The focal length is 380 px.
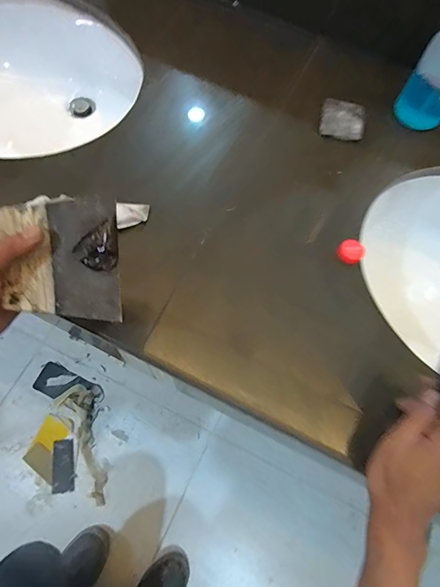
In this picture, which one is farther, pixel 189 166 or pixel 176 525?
pixel 176 525

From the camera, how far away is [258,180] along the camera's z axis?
1.694 ft

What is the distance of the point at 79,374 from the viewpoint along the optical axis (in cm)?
119.4

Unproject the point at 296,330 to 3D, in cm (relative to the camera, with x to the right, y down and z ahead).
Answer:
(10.3, 4.9, 51.4)

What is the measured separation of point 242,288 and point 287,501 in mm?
828

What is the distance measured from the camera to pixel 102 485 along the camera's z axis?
1.08 meters

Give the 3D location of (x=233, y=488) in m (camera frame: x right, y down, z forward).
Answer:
(0.040, 0.571, 1.123)

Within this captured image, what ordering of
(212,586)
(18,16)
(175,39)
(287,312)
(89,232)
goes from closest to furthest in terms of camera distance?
1. (89,232)
2. (287,312)
3. (175,39)
4. (18,16)
5. (212,586)

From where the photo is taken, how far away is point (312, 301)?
507 mm

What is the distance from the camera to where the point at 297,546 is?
1.03m

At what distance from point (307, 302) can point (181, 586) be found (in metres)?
0.89

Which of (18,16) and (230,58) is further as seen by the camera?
(18,16)

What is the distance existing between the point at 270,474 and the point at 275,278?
80.9cm

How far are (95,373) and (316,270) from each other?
0.91 m

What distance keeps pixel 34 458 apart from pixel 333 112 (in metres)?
1.15

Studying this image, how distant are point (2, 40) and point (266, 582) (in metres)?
1.37

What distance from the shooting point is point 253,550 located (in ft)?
3.47

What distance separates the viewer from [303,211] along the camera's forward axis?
50.6cm

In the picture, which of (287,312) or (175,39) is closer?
(287,312)

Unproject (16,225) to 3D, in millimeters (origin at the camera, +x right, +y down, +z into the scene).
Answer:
(-171, -57, 322)

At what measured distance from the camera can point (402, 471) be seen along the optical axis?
0.33 m

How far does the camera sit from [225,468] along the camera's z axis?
3.707 feet

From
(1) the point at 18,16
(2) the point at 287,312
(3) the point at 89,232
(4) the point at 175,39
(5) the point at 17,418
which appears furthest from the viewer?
(5) the point at 17,418
